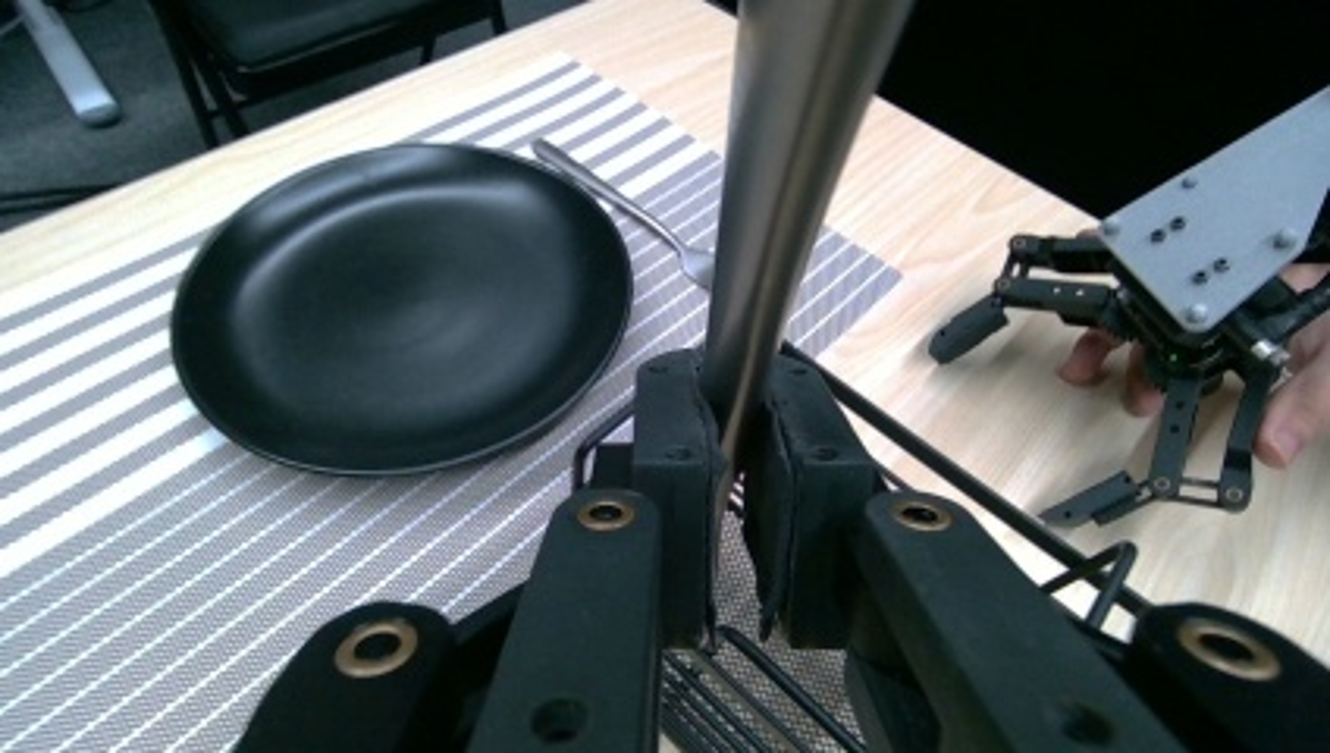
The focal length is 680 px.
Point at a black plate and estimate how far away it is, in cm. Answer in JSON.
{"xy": [399, 299], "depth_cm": 34.2}
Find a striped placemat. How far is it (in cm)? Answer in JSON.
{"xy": [127, 519], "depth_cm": 27.6}
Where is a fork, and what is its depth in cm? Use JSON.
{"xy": [625, 199], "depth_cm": 40.1}
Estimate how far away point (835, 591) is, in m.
0.08
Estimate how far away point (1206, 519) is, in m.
0.31
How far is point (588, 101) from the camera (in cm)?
46.2
